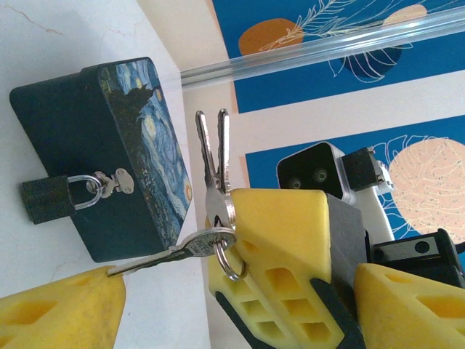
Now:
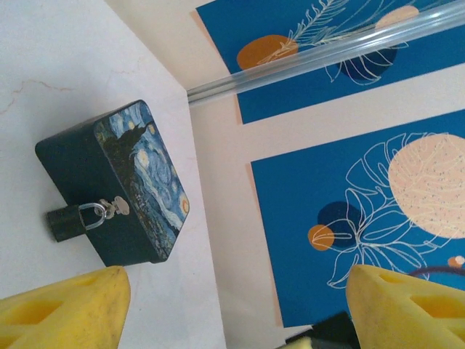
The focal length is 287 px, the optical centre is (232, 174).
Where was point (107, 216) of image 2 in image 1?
[103, 194]
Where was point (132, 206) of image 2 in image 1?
[138, 183]
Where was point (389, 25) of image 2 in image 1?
[396, 23]
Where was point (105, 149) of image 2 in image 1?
[110, 103]
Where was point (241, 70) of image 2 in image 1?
[241, 56]
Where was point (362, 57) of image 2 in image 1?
[366, 54]
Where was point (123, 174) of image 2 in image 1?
[130, 141]
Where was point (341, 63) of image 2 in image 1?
[345, 58]
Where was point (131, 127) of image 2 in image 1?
[139, 86]
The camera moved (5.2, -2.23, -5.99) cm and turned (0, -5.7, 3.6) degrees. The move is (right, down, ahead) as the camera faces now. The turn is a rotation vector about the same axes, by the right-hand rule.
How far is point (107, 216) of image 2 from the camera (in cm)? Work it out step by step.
Match in image 1: (103, 194)
Lens distortion: small
Corrected for the turn = (103, 194) rotated by (0, 5.7, -3.6) degrees = (137, 200)
Disparity in x = 137 - 107 = 30 px
Pixels from centre = 137 - 232 = -95 px
Depth = (focal length * move right - pixels from centre * move ahead) / disparity = (287 * 5.2 - (-95) * (-5.99)) / 30 = (1492.4 - 569.05) / 30 = 923.35 / 30 = 30.8 cm
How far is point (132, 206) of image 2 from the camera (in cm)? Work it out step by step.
Match in image 1: (138, 183)
Lens distortion: small
Corrected for the turn = (138, 183) rotated by (0, 5.7, -3.6) degrees = (169, 188)
Disparity in x = 169 - 132 = 37 px
Pixels from centre = 169 - 232 = -63 px
Depth = (focal length * move right - pixels from centre * move ahead) / disparity = (287 * 5.2 - (-63) * (-5.99)) / 37 = (1492.4 - 377.37) / 37 = 1115.03 / 37 = 30.1 cm
